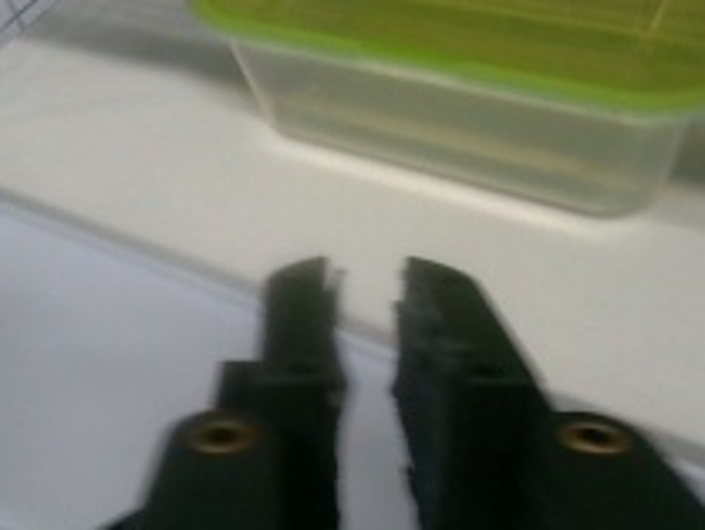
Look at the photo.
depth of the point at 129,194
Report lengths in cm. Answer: 23.8 centimetres
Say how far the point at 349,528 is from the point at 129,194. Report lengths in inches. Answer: 5.1 inches
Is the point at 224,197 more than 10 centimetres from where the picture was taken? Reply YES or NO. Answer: YES
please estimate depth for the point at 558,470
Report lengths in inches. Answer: 2.7 inches
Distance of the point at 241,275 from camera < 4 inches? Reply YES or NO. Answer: NO
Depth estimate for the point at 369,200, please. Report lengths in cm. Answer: 22.4 centimetres
